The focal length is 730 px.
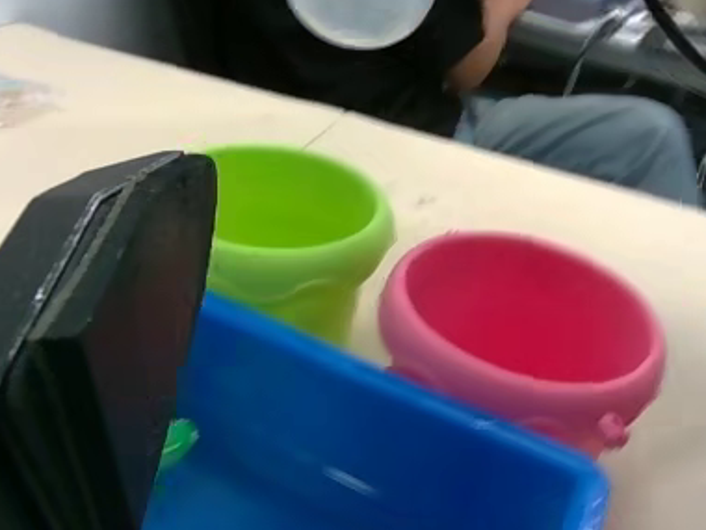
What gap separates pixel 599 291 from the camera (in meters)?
0.315

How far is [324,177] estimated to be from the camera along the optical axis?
1.175 feet

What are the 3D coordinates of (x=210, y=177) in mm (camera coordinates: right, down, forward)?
(-19, -12, 99)

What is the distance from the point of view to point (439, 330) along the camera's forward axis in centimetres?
32.7

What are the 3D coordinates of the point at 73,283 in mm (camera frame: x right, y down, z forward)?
(-24, 1, 65)

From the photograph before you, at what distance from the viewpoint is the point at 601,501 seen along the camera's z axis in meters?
0.216

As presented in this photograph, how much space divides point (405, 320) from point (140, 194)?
0.670ft

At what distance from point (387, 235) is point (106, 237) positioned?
23.9 centimetres

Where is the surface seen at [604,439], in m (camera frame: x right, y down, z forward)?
(0.091, 0.063, 0.259)

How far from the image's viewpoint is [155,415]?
7.8cm

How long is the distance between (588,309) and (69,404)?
0.285 m

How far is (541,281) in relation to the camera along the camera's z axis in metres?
0.330

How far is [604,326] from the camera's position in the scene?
31.2 cm

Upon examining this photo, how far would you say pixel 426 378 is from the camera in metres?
0.264

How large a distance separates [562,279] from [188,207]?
10.42 inches

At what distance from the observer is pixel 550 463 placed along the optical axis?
0.230 meters

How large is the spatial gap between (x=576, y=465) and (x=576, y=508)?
14 mm
